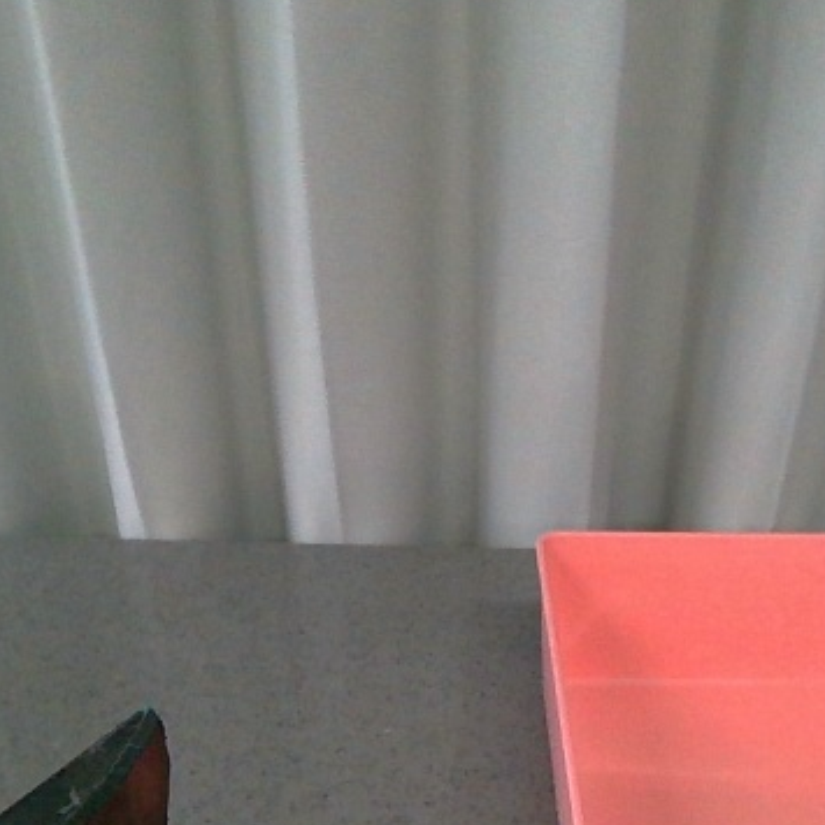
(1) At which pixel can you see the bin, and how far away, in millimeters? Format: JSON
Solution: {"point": [763, 779], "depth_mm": 492}
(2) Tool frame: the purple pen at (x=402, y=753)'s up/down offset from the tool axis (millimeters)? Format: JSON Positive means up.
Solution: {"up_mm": null}
